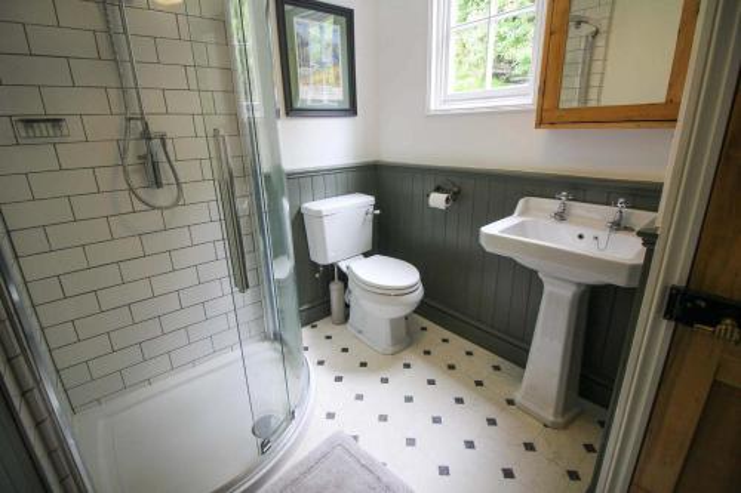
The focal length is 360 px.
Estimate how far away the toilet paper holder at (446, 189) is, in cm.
213.7
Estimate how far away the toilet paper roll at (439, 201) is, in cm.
211.5
